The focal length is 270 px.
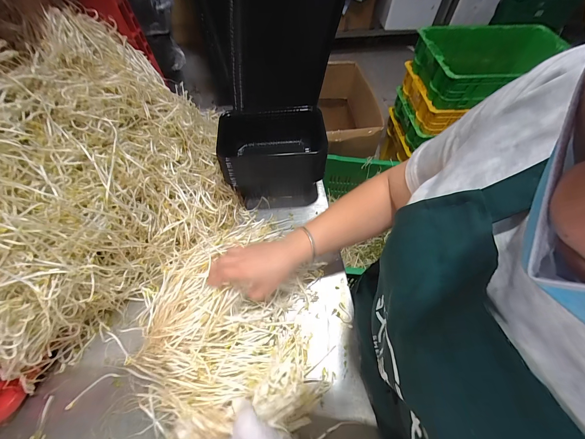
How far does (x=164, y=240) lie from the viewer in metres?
0.45

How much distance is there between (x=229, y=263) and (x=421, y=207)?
26.3 cm

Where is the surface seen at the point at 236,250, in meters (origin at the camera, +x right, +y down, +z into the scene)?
(-0.084, 0.046, 0.404)

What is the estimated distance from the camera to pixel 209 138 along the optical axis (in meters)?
0.54

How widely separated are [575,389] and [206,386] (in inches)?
14.20

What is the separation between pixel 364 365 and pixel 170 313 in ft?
0.94

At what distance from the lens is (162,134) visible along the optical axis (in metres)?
0.48

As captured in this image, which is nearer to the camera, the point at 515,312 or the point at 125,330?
the point at 515,312

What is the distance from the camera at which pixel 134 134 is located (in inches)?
17.64

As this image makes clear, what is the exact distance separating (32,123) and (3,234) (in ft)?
0.55

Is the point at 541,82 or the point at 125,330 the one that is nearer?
the point at 541,82

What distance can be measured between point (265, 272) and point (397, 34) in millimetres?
2631

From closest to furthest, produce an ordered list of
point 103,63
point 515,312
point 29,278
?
point 515,312 < point 29,278 < point 103,63

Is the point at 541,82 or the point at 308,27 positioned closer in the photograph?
the point at 541,82

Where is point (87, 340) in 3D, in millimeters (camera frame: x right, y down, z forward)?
(-301, 177, 395)

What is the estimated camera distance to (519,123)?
20.6 cm

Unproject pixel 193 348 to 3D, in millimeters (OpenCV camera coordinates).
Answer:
(-139, 183, 382)

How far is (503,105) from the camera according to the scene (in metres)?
0.23

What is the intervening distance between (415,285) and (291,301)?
24.1 centimetres

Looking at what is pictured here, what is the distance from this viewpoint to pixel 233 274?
382mm

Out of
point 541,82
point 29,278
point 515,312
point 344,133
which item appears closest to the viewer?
point 515,312

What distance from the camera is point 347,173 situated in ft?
3.05

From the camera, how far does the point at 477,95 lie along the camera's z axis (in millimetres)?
1023
